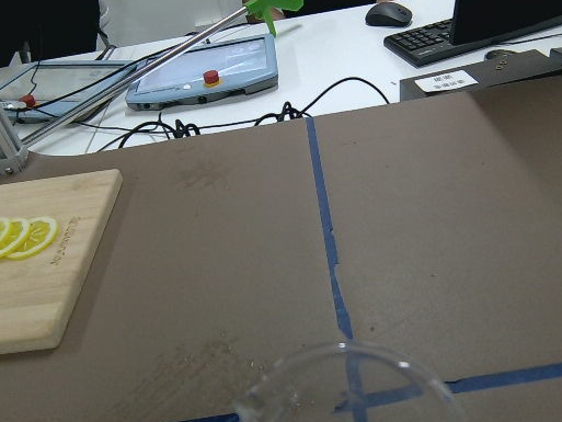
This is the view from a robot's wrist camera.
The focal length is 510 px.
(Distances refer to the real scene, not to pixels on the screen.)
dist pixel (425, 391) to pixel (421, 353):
59 mm
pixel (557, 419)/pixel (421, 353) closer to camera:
pixel (557, 419)
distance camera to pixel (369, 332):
391 mm
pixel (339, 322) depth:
403 mm
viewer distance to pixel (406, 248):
452 mm
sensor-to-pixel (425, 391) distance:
312 mm
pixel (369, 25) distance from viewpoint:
1128 mm
